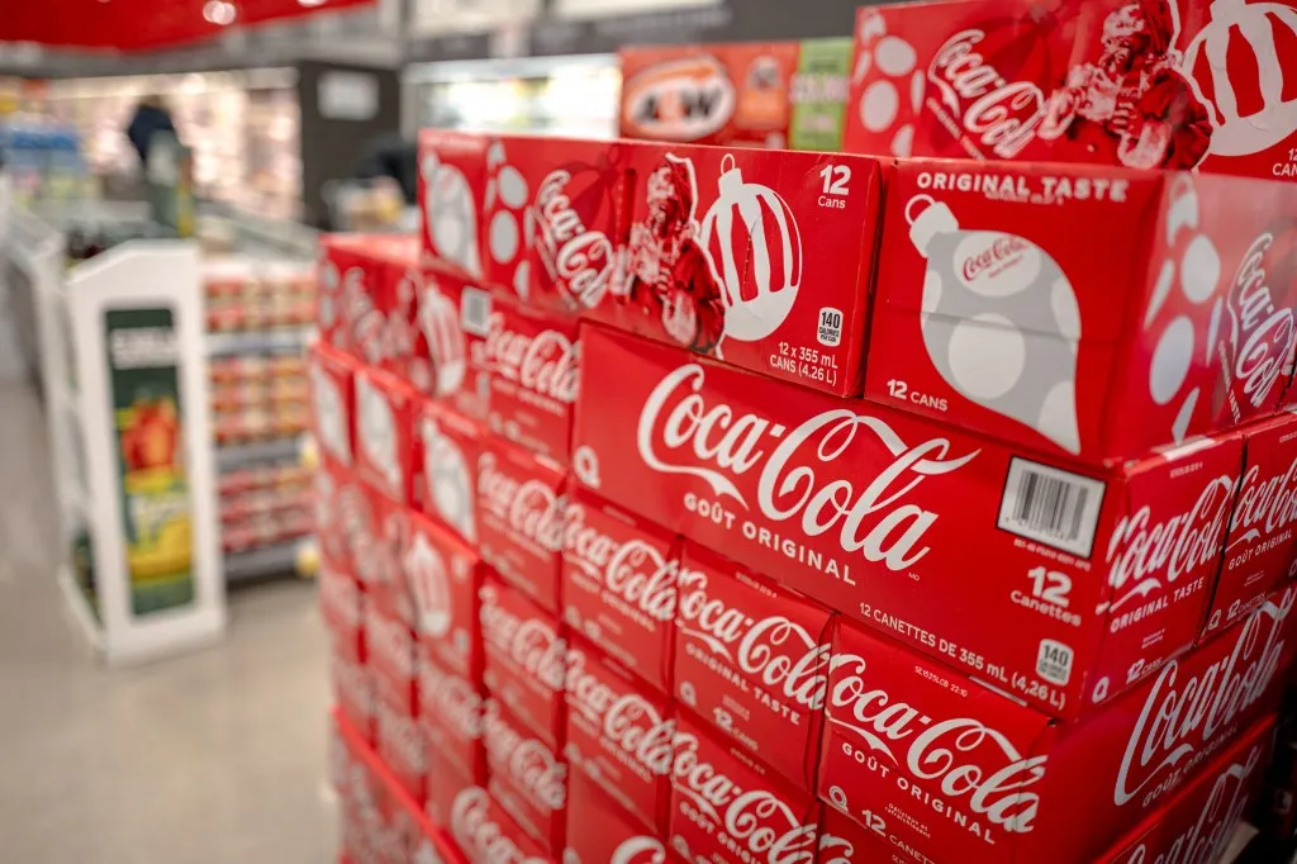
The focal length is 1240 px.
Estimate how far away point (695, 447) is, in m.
0.83
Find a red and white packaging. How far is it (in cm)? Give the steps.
Position in the image: (916, 521)
Edges: (579, 417), (1206, 603)
Span in pixels = √((1206 - 579)² + (603 - 417)²) = 654 px
Real span ≈ 36.9 cm
Distance from the camera = focal length × real span / span in pixels = 1240 × 36.9 / 654 = 70.0 cm
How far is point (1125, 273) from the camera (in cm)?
59.4
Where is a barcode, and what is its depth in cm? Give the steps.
Position in the image: (1050, 506)
Edges: (1005, 485), (1096, 526)
Span in pixels = √((1096 - 1005)² + (526 - 485)²) = 100 px
Real span ≈ 5.2 cm
Distance from the camera = focal length × real span / span in pixels = 1240 × 5.2 / 100 = 64.5 cm
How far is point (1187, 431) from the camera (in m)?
0.66
